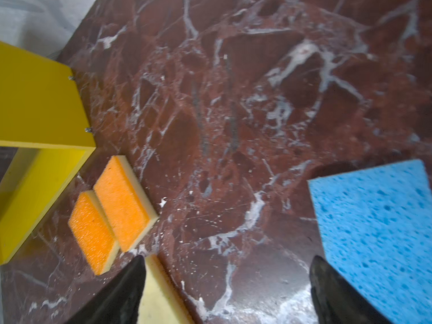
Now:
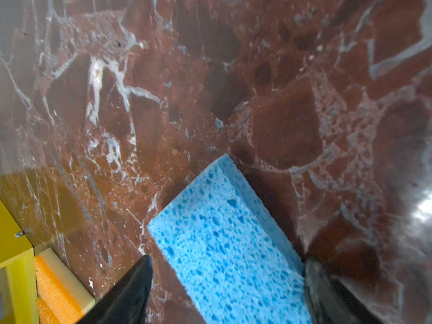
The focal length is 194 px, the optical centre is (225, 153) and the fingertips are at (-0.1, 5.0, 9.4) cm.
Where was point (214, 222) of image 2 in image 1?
[391, 199]
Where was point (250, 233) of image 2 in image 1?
[423, 217]
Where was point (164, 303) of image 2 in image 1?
[255, 245]
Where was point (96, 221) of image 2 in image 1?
[213, 156]
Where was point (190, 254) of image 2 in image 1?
[346, 215]
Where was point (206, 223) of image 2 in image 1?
[382, 198]
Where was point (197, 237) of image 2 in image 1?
[364, 205]
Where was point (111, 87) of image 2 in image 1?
[313, 68]
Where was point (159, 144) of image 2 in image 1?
[340, 127]
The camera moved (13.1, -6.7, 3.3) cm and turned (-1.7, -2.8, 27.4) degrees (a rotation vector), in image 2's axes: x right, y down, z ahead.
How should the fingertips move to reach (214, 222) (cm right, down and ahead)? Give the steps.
Match in image 1: (391, 199)
Lens distortion: small
Corrected for the turn = (391, 199) rotated by (1.7, 2.8, -27.4) degrees = (409, 108)
Disparity in x = 409 - 214 = 195 px
Pixels from centre = 409 - 225 = 184 px
Depth = (focal length * move right - pixels from centre * move ahead) / disparity = (194 * 13.1 - 184 * 3.3) / 195 = (2541.4 - 607.2) / 195 = 1934.2 / 195 = 9.9 cm
Right of the camera ≈ -0.5 cm
Down from the camera ≈ 3.3 cm
From the fingertips = (right, down, depth) - fingertips = (-0.5, 3.3, 9.9) - (-0.1, 5.0, 9.4) = (-0.4, -1.7, 0.5) cm
If I closed now, would that point be between the fingertips? maybe
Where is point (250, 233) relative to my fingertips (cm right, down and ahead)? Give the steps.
Match in image 1: (423, 217)
Lens distortion: small
Corrected for the turn = (423, 217) rotated by (1.7, 2.8, -27.4) degrees = (449, 109)
Disparity in x = 449 - 250 = 199 px
Pixels from centre = 449 - 225 = 224 px
Depth = (focal length * move right - pixels from centre * move ahead) / disparity = (194 * 13.1 - 224 * 3.3) / 199 = (2541.4 - 739.2) / 199 = 1802.2 / 199 = 9.1 cm
Right of the camera ≈ 1.2 cm
Down from the camera ≈ 3.5 cm
From the fingertips = (right, down, depth) - fingertips = (1.2, 3.5, 9.1) - (-0.1, 5.0, 9.4) = (1.3, -1.5, -0.3) cm
If I closed now, would that point be between the fingertips? maybe
